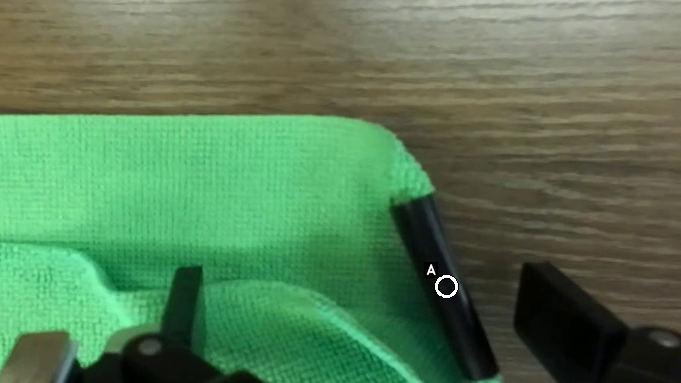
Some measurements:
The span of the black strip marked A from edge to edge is 0.4 inches.
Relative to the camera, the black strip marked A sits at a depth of 6.3 inches.
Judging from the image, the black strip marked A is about 2.1 inches long.
